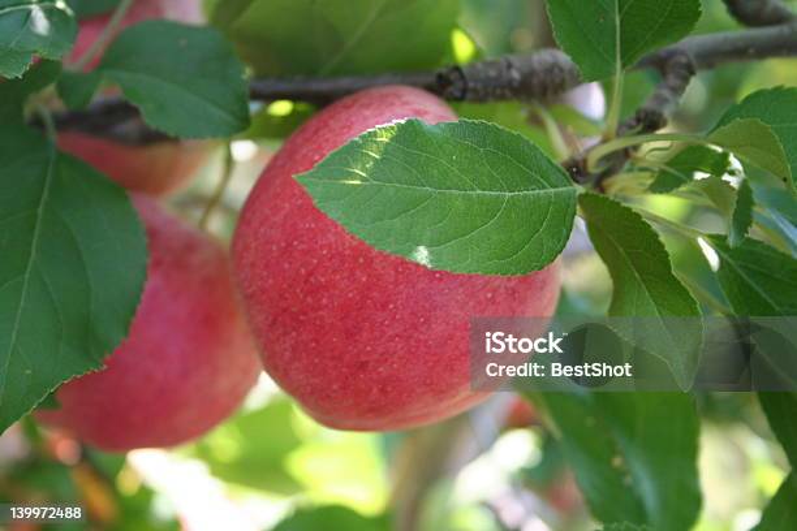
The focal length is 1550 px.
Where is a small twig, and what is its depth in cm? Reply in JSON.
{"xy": [219, 188], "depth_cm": 49.8}
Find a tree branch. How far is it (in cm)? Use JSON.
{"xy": [486, 83], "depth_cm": 41.9}
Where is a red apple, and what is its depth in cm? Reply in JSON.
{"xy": [361, 292], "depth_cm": 36.6}
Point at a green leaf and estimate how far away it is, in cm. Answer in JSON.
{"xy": [448, 195], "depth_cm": 32.8}
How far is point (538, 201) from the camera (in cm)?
33.9
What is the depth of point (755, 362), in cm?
38.8
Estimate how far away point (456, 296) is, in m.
0.365
